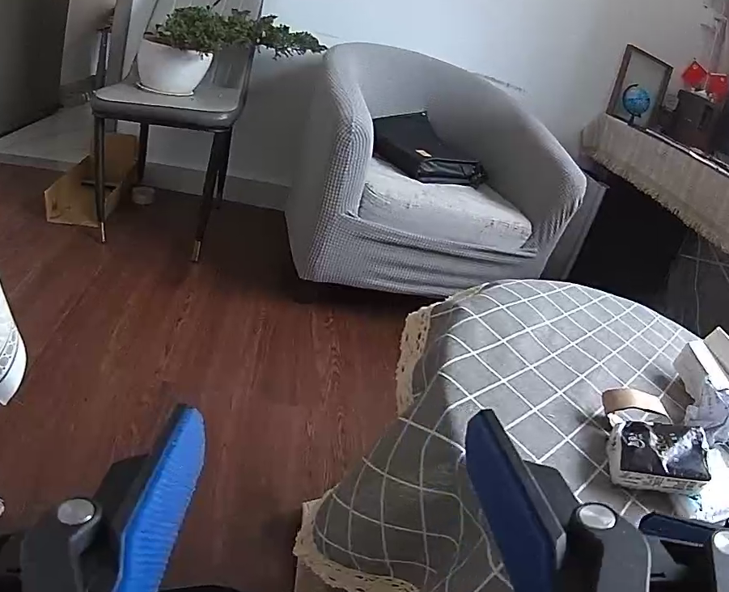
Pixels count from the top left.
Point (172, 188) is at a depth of 167 cm.
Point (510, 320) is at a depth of 42 cm.
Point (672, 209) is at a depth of 125 cm.
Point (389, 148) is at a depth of 134 cm.
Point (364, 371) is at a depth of 113 cm.
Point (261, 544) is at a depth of 70 cm.
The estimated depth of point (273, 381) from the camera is 103 cm.
